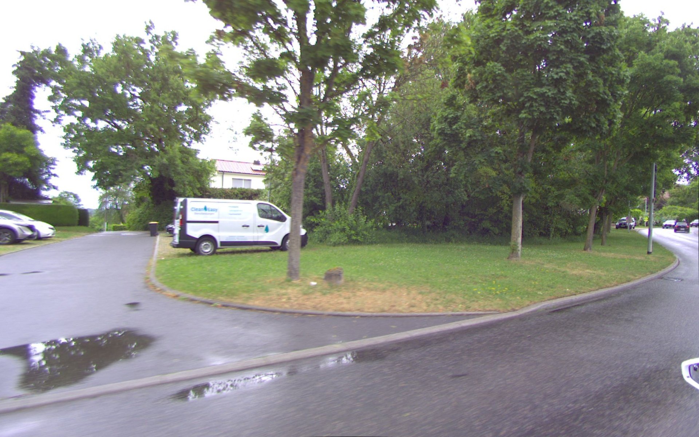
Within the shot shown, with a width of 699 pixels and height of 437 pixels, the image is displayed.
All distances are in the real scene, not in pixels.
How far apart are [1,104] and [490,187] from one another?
1614 inches

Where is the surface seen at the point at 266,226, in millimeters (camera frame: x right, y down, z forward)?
(-3213, 184, 13456)

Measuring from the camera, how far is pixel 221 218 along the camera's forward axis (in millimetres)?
12568

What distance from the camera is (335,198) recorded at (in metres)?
18.1

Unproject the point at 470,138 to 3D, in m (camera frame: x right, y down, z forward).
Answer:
(3.62, -2.43, 10.93)

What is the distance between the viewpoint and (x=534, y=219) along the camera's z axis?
2407 centimetres

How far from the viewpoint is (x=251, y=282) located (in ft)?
23.6

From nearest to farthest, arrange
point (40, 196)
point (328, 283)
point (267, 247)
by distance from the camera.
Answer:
point (328, 283) → point (267, 247) → point (40, 196)

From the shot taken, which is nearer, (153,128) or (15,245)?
(15,245)

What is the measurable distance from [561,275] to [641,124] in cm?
1064

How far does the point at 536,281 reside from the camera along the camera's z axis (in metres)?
8.33

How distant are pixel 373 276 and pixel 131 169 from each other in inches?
1123

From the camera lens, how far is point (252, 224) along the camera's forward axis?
13.1 metres

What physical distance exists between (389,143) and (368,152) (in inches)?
40.4

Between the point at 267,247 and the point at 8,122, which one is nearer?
the point at 267,247

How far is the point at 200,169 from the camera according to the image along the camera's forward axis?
3225cm

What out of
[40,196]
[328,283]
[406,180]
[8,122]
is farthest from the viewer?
[40,196]

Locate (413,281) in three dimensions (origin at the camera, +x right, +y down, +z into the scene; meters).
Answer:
(1.33, 1.26, 7.76)

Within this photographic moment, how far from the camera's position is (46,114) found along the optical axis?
33639 millimetres

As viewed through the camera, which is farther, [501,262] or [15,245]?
[15,245]

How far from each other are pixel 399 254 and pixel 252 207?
562cm

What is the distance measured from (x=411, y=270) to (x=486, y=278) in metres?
1.76

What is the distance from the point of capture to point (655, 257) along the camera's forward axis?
47.4ft
